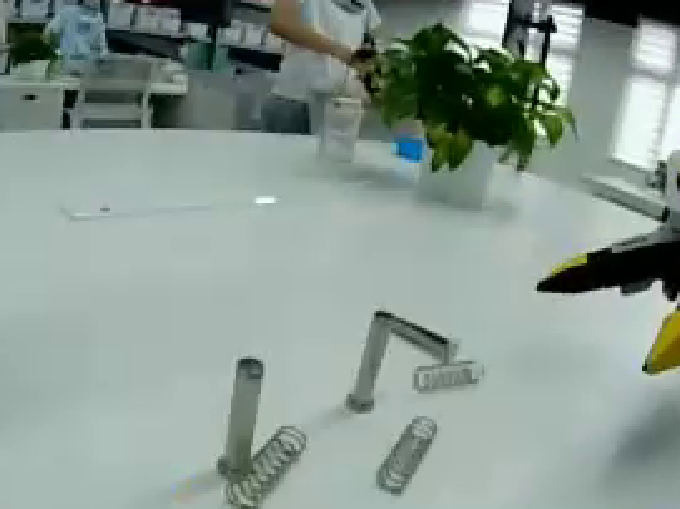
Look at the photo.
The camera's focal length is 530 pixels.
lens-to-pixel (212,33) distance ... 386.3 centimetres.
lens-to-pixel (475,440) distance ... 28.7 centimetres.
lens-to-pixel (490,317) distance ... 47.5 centimetres.
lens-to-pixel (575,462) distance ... 28.0 centimetres.
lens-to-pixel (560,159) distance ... 493.1 centimetres.
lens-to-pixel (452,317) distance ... 46.0 centimetres.
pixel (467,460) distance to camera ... 26.8 centimetres.
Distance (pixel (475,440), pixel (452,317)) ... 18.2 centimetres.
